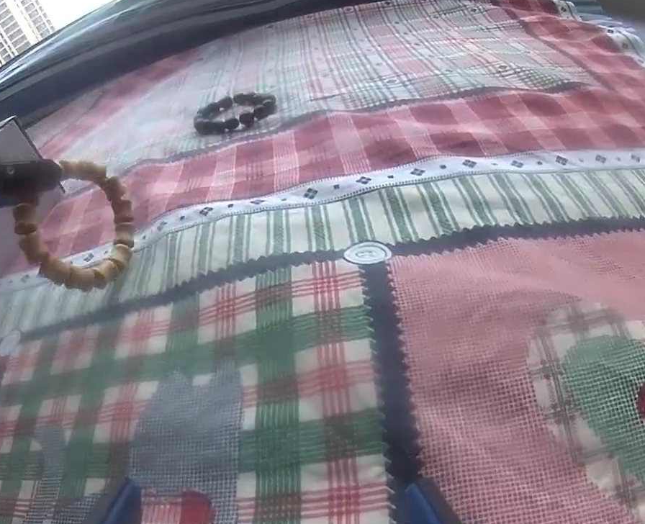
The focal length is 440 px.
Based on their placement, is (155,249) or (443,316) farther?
(155,249)

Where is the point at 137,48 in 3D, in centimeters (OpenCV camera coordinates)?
(-26.4, -34.5, 58.6)

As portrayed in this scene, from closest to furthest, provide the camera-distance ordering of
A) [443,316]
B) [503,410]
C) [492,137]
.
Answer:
1. [503,410]
2. [443,316]
3. [492,137]

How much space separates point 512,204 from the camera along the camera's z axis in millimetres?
231

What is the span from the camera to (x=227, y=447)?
16.3cm

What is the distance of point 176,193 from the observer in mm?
310

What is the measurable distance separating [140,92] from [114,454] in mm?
521

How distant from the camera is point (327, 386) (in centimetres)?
17.1

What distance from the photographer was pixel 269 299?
210 mm

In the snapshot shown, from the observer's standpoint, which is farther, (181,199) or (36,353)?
(181,199)

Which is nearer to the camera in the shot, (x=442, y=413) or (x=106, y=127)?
(x=442, y=413)

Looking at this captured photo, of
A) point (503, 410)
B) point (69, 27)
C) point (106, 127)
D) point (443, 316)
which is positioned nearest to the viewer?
point (503, 410)

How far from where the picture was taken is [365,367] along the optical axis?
0.17 meters

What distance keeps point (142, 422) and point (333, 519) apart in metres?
0.10

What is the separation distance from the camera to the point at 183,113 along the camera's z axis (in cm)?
43.0

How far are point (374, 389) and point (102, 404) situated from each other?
0.440 feet

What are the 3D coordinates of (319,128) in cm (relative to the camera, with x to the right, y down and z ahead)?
(0.0, -10.3, 33.0)

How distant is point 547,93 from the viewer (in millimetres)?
320

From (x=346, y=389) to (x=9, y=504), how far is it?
0.602 feet

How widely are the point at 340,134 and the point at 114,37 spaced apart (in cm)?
48.9

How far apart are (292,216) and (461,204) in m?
0.10

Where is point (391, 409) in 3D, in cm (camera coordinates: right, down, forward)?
(2.7, 5.4, 15.9)

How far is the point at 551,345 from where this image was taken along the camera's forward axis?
16.2 centimetres
